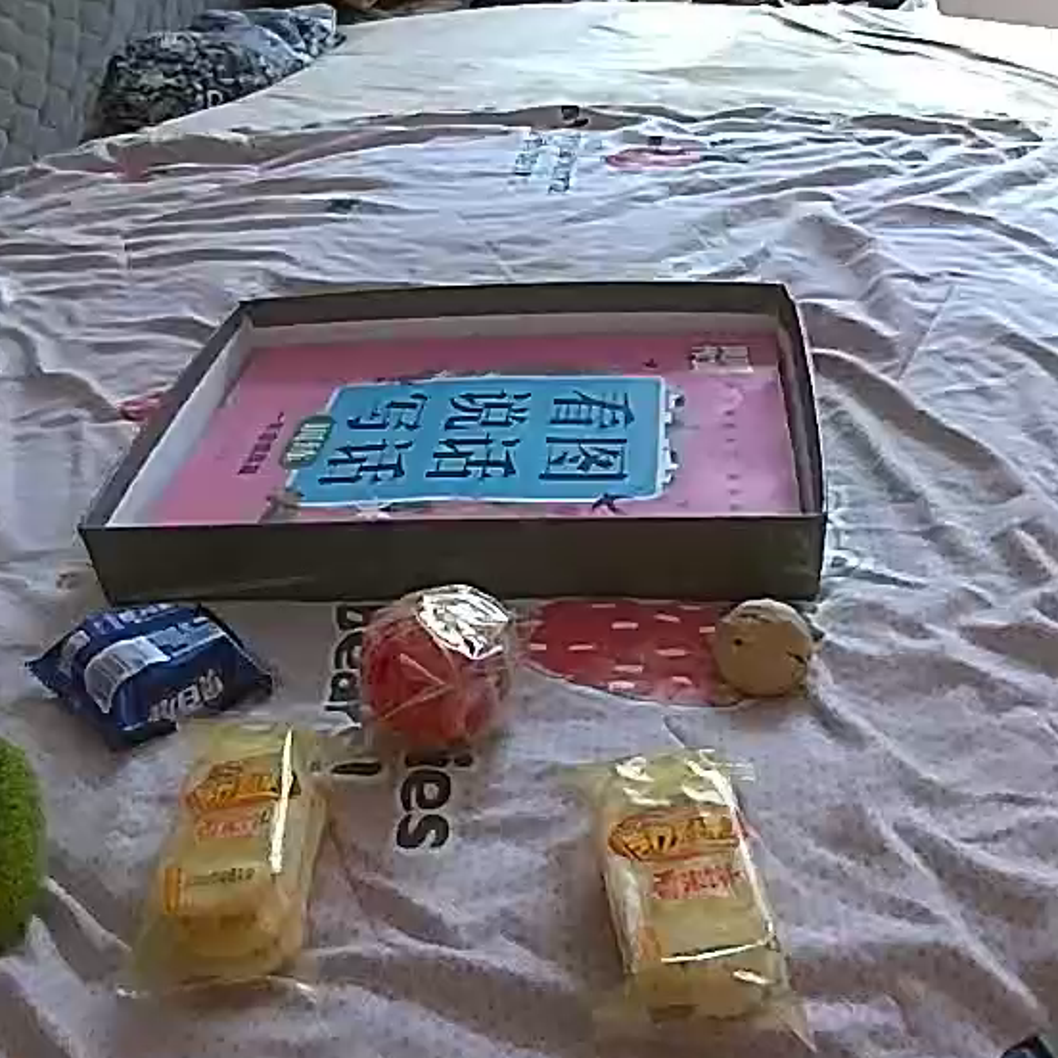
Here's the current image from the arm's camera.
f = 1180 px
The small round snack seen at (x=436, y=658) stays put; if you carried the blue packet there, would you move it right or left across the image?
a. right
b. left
a.

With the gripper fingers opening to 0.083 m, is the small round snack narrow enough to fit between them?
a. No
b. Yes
b.

